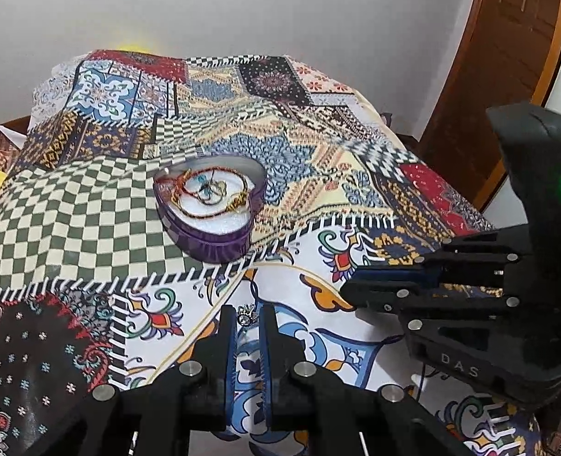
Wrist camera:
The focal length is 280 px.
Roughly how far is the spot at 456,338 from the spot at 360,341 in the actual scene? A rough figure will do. around 62 mm
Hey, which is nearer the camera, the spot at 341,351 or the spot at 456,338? the spot at 456,338
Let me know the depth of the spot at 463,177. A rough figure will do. around 1677 mm
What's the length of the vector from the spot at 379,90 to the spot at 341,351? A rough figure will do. around 1972 mm
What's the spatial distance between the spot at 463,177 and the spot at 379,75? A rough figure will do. around 895 mm
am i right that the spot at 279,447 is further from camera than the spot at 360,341 no
